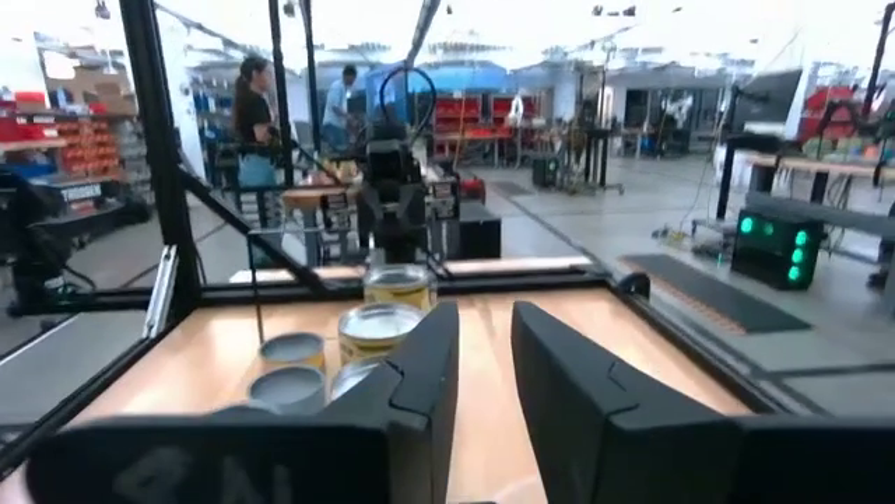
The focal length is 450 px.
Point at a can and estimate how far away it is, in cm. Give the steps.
Position in the image: (396, 282)
Edge pixels: (364, 278), (436, 290)
Apparent size = √((436 - 364)² + (290 - 278)²) = 73 px
Actual size ≈ 7.5 cm
Depth = focal length · actual size / apparent size = 450 · 7.5 / 73 = 46.2 cm
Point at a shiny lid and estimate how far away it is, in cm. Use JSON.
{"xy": [381, 321], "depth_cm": 36.1}
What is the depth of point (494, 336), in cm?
63.9
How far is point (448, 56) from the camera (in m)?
4.215
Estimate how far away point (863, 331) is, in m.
2.488
